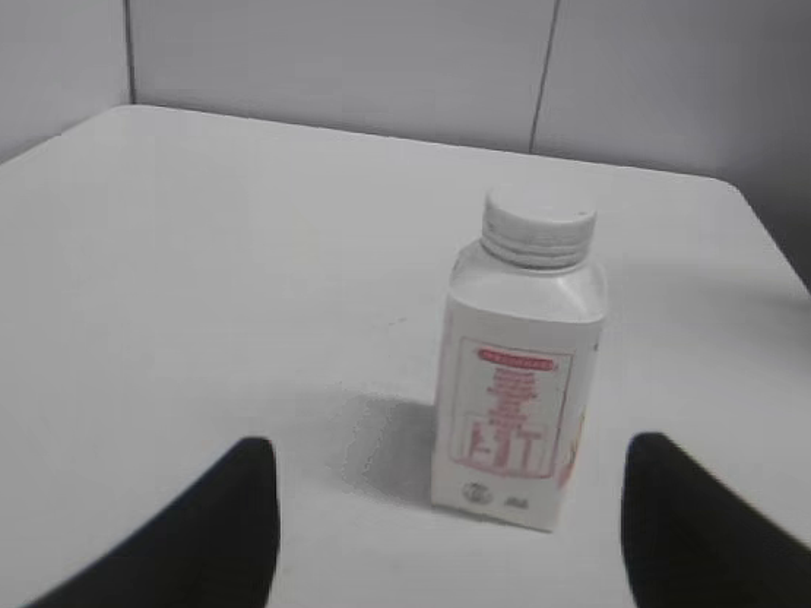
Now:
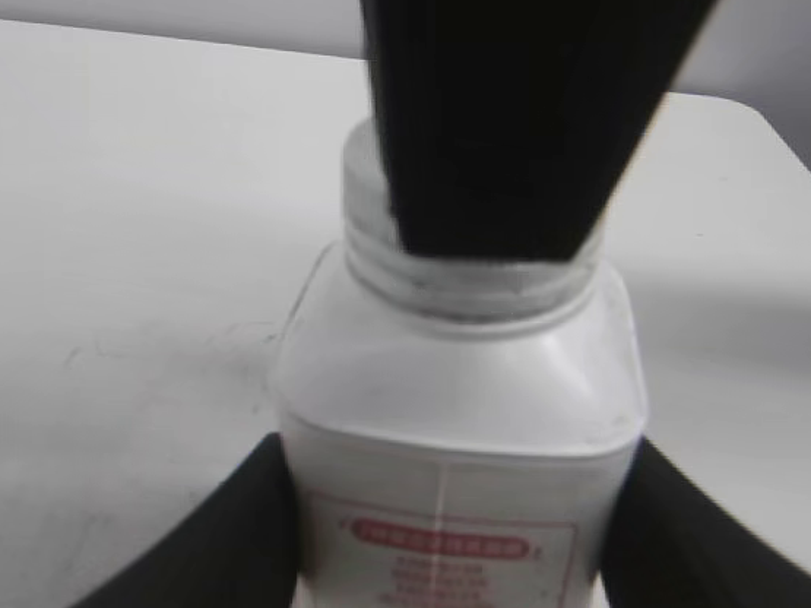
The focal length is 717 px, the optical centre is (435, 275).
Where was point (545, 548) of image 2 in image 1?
[559, 365]
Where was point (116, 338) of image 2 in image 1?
[295, 315]
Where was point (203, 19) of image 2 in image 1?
[314, 107]
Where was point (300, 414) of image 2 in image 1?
[459, 301]
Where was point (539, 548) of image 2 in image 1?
[557, 365]
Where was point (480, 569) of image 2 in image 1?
[531, 375]
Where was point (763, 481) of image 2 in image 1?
[697, 414]
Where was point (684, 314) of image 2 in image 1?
[659, 322]
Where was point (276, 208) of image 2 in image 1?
[382, 243]
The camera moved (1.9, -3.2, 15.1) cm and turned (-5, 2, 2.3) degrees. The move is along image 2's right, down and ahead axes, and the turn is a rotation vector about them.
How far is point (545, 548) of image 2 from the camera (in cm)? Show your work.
In image 1: (559, 365)
Lens distortion: small
With the camera's turn undone = (559, 365) rotated by (5, -2, -2.3) degrees = (535, 297)
Disparity in y = 297 - 548 = -251 px
Pixels from centre = 297 - 275 = 22 px
Depth = (focal length · move down - pixels from centre · move ahead) / disparity = (717 · (-3.2) - 22 · 15.1) / (-251) = (-2294.4 - 332.2) / (-251) = -2626.6 / (-251) = 10.5 cm
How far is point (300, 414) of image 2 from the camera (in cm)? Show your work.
In image 1: (459, 301)
Lens distortion: small
With the camera's turn undone = (459, 301) rotated by (5, -2, -2.3) degrees = (434, 238)
Disparity in y = 238 - 414 = -176 px
Pixels from centre = 238 - 275 = -37 px
Depth = (focal length · move down - pixels from centre · move ahead) / disparity = (717 · (-3.2) - (-37) · 15.1) / (-176) = (-2294.4 - (-558.7)) / (-176) = -1735.7 / (-176) = 9.9 cm
